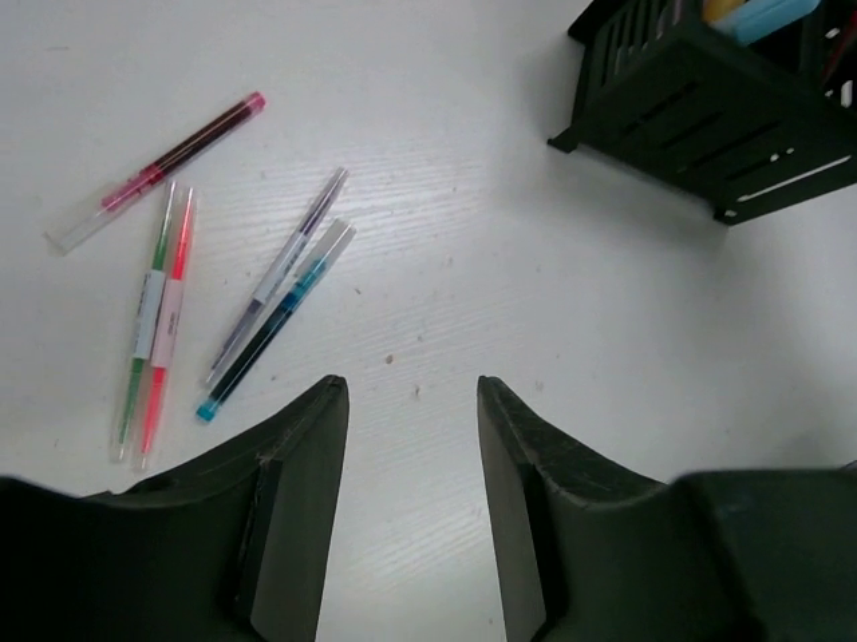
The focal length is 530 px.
Working right-to-left across the frame, which of the red pen seen at [174, 290] and the blue pen seen at [338, 237] gets handled last, the red pen seen at [174, 290] or the blue pen seen at [338, 237]? Answer in JSON.
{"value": "the red pen"}
Suppose the blue pen seen at [338, 237] slid a tiny bit left within the picture. Would its on-screen distance from the red pen seen at [174, 290] grow? Answer in JSON.
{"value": "no"}
Does moving the black compartmented organizer seen at [733, 123] to the image centre require decreasing its x-coordinate? Answer in JSON.
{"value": "yes"}
